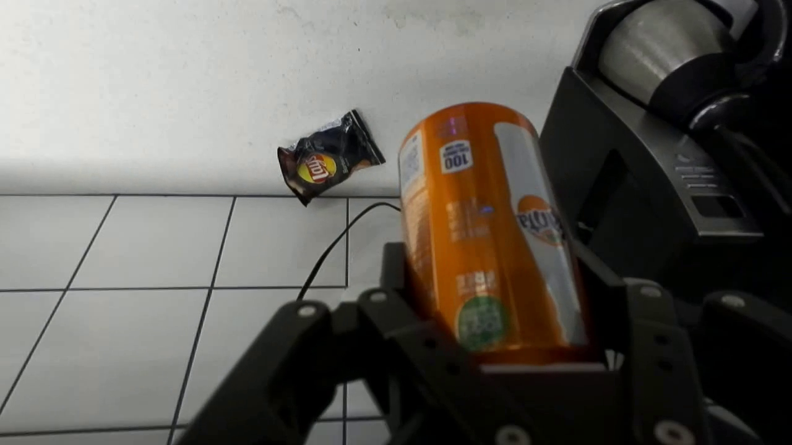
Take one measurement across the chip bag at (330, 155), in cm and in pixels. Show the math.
Real size ≈ 15.7 cm
Opposite edges: (284, 180), (370, 135)
Size in the image = √((370 − 284)² + (180 − 135)²) = 97 px
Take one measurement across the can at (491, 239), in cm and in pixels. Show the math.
Real size ≈ 4.8 cm
Opposite edges: (408, 258), (560, 224)
Size in the image = √((560 − 408)² + (258 − 224)²) = 156 px
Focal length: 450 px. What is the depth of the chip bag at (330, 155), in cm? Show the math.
Depth = focal length × real size / size in the image = 450 × 15.7 / 97 = 72.8 cm
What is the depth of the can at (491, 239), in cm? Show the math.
Depth = focal length × real size / size in the image = 450 × 4.8 / 156 = 13.8 cm
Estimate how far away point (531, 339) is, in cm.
11.5
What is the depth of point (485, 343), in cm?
11.6
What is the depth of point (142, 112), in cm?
68.2
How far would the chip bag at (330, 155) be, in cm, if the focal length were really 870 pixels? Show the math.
Depth = focal length × real size / size in the image = 870 × 15.7 / 97 = 140.8 cm
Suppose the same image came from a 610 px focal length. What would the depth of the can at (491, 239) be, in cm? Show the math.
Depth = focal length × real size / size in the image = 610 × 4.8 / 156 = 18.8 cm
